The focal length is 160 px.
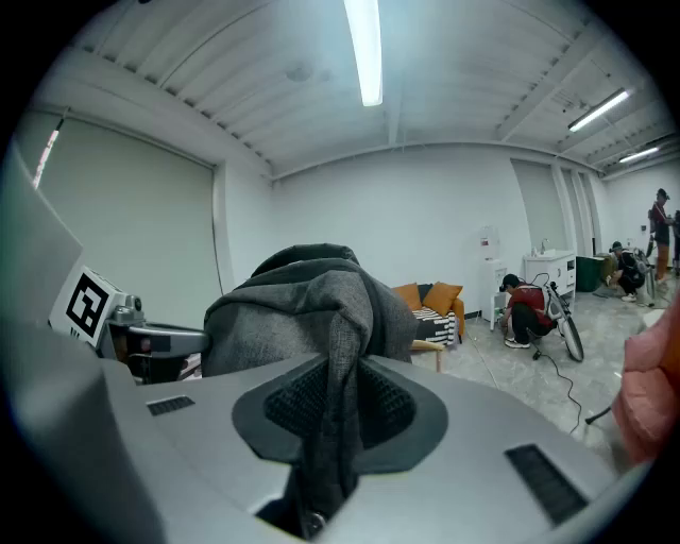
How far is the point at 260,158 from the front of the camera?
2.366 meters

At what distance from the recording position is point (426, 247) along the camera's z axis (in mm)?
2562

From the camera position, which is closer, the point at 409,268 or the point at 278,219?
the point at 409,268

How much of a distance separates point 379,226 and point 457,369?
92.92 inches

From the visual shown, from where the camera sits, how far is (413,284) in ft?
8.253

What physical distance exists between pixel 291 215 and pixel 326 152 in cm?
135.1

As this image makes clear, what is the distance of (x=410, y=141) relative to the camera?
7.289 ft

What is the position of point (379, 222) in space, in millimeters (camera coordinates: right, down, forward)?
(680, -867, 2675)

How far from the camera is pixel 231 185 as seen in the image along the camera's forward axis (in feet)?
6.080

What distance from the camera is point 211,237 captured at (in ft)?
6.009

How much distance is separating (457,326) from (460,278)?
1.085m

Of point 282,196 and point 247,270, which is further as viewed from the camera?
point 282,196

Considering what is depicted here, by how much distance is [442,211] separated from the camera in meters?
2.450

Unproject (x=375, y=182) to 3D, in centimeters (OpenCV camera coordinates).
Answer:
(62.6, -161.4, 261.9)

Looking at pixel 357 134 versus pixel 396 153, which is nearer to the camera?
pixel 357 134

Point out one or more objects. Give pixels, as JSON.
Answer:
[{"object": "chair", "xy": [427, 346]}, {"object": "bag", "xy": [308, 313]}]

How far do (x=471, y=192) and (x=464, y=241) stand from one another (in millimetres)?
947

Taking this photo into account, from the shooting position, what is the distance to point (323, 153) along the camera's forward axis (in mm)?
2554
